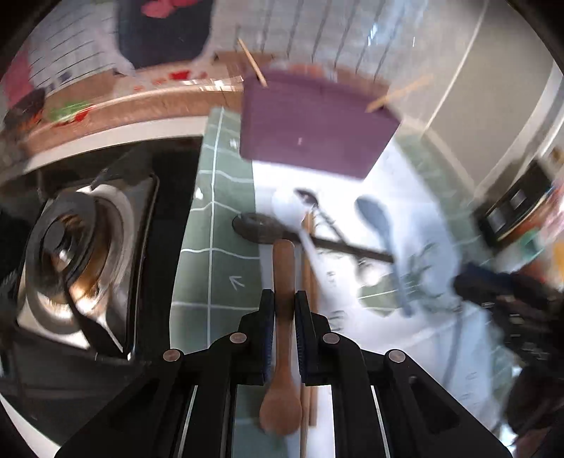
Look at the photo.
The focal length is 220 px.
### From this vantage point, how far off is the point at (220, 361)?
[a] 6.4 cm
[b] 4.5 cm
[a]

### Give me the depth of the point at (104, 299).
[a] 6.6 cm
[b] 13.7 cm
[b]

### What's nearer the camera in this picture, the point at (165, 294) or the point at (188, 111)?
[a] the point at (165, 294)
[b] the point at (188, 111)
[a]

